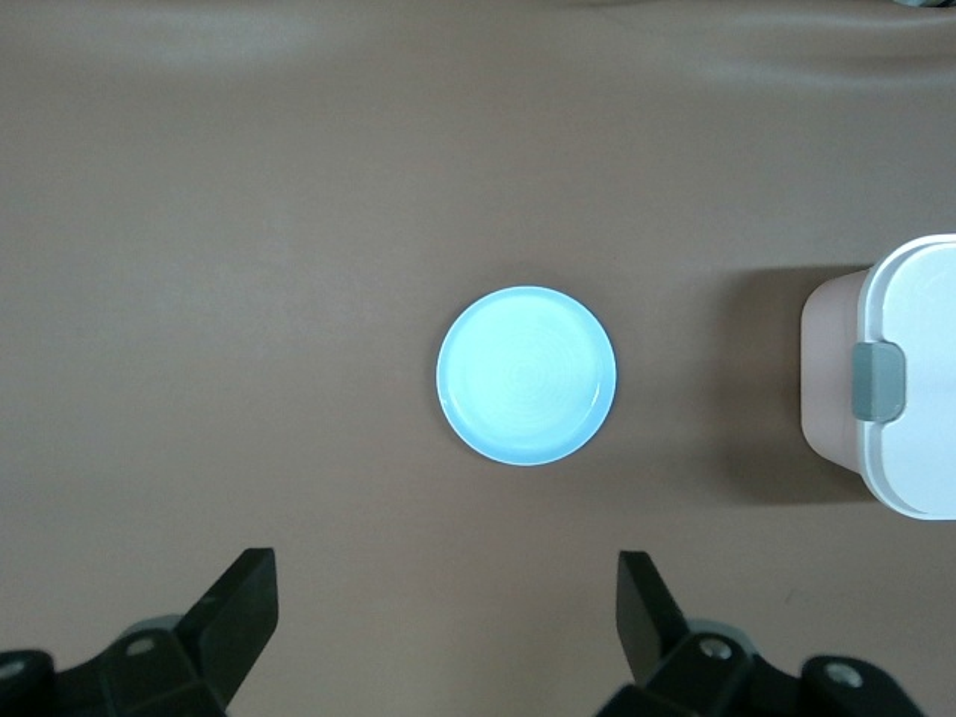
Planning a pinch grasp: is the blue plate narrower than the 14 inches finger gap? Yes
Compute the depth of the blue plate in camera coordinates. Its depth is about 24.1 inches.
